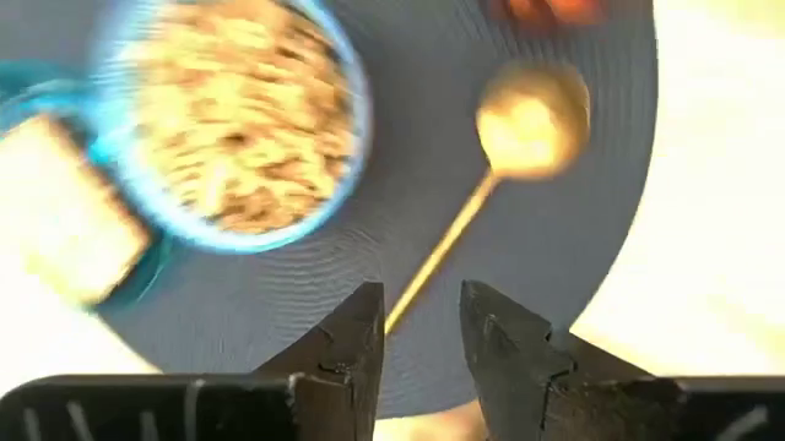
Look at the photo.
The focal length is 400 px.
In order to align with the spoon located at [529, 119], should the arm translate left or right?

right

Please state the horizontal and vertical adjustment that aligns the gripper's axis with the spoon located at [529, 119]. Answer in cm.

5.7cm right and 3.5cm up

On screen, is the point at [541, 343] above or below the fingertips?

below

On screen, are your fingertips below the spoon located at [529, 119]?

yes

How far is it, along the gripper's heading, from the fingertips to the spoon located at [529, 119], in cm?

about 10.2cm

